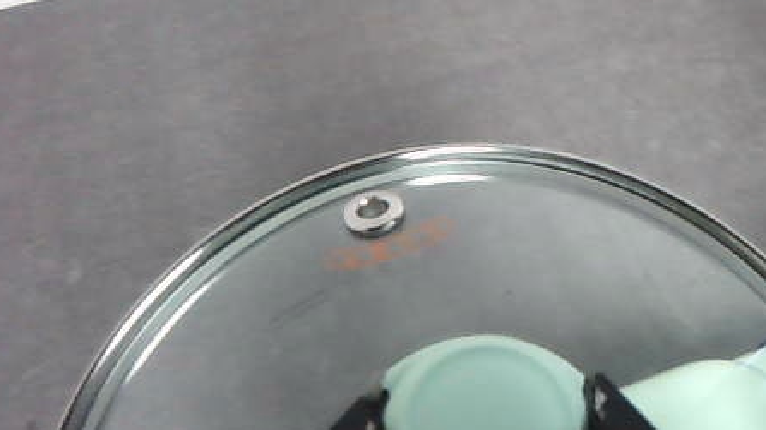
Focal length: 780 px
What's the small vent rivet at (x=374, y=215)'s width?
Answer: 0.5 in.
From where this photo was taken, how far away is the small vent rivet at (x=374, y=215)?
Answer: 6.5 in.
